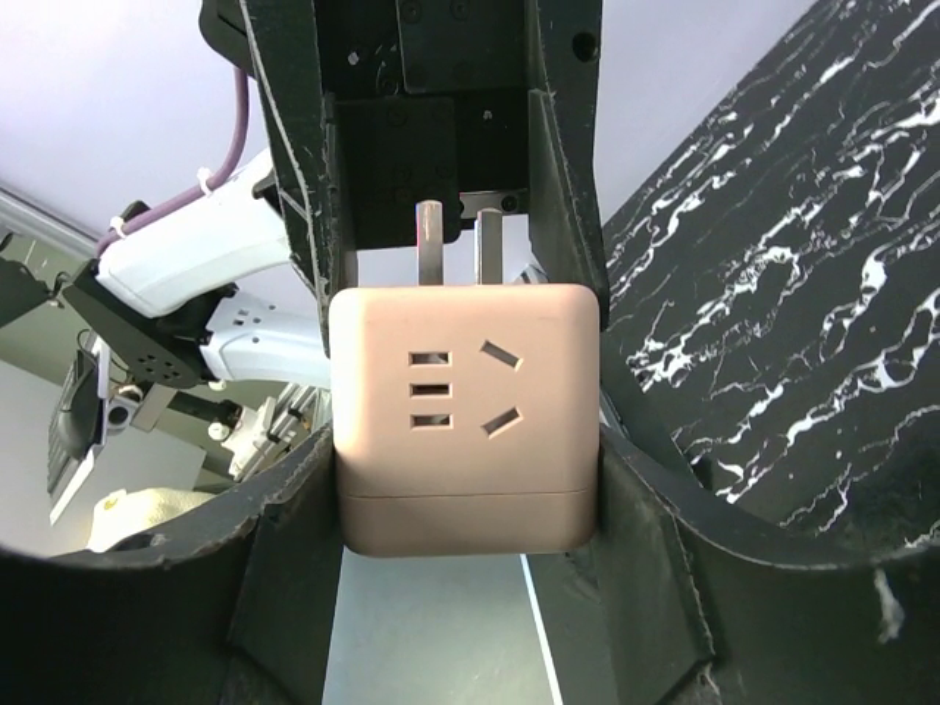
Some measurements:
The gap from the gripper tips to the plug is around 1.3 inches.
